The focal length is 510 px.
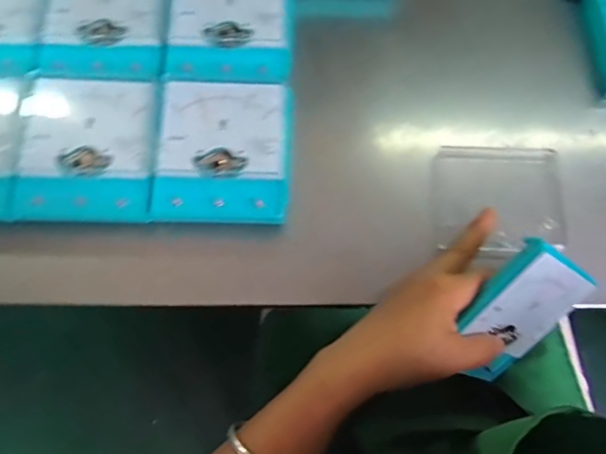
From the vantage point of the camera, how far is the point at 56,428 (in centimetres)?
105.8

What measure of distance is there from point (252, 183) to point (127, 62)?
145 millimetres

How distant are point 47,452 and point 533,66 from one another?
1123 mm

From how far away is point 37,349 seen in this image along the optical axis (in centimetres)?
103.0

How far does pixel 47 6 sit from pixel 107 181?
0.167 meters

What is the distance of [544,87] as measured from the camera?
1.598 ft

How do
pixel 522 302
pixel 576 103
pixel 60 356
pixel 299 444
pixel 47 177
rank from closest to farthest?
pixel 299 444 → pixel 522 302 → pixel 47 177 → pixel 576 103 → pixel 60 356

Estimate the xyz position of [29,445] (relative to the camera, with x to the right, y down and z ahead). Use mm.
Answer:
(-558, 447, 1056)

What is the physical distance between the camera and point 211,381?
1008 mm

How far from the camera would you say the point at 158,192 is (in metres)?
0.382

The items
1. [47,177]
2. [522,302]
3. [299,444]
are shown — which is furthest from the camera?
[47,177]

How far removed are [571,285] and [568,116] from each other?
0.667ft

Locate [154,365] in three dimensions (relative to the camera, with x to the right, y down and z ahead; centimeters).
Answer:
(-29.9, 28.0, 103.5)

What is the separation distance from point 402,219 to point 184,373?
73.5cm

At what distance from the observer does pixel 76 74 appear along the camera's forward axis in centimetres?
40.8

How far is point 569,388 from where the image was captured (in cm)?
56.6

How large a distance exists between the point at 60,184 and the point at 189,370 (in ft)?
2.321

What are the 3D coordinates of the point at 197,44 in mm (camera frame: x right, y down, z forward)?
(-85, -148, 414)

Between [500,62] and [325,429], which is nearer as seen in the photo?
[325,429]

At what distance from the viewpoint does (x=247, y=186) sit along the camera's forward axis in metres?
0.381

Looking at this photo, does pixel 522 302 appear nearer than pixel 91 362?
Yes

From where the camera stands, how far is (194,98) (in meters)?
0.400

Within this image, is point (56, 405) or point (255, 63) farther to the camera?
point (56, 405)
